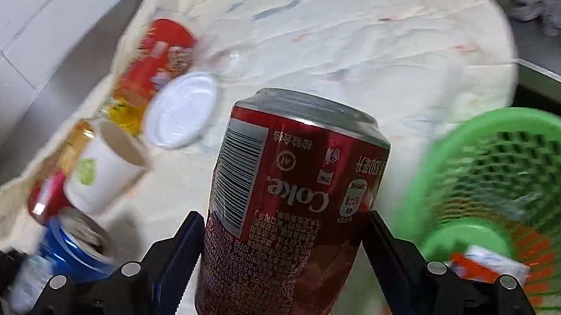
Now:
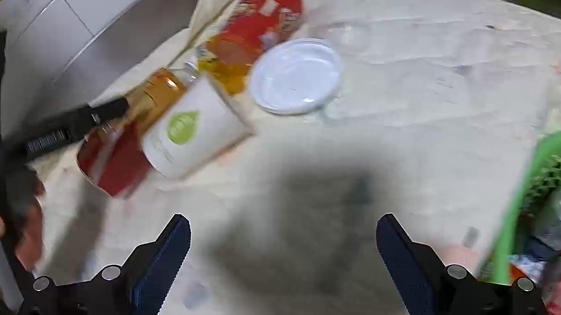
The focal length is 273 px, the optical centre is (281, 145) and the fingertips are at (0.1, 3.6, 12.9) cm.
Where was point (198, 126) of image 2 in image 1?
[96, 171]
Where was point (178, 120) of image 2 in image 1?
[84, 166]
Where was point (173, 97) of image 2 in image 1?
[83, 147]
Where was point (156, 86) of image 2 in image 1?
[76, 136]
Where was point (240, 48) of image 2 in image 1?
[136, 92]
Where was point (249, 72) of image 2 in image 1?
[144, 113]
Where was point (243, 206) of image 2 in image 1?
[141, 232]
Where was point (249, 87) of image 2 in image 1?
[145, 127]
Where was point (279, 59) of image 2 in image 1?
[169, 97]
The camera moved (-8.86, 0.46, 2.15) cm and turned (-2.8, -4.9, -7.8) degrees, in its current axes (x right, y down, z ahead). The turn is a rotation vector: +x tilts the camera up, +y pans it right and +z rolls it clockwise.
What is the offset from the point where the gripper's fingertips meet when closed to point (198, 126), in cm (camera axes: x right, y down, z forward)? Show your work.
Same point in image 1: (96, 171)
Lens distortion: too large to triangulate
Depth ≈ 20.1 cm
Right of the camera ≈ -6.3 cm
Down from the camera ≈ -1.4 cm
Offset = (right, down, depth) - fingertips = (-6.3, -1.4, 20.1) - (0.1, 3.6, 12.9) = (-6.4, -5.0, 7.2) cm
If I closed now, would that point be between the fingertips? no
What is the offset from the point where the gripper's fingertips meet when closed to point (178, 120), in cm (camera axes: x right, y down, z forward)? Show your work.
Same point in image 1: (84, 166)
Lens distortion: too large to triangulate
Depth ≈ 20.3 cm
Right of the camera ≈ -8.0 cm
Down from the camera ≈ -2.0 cm
Offset = (right, down, depth) - fingertips = (-8.0, -2.0, 20.3) - (0.1, 3.6, 12.9) = (-8.1, -5.6, 7.4) cm
If I closed now, would that point be between the fingertips? no
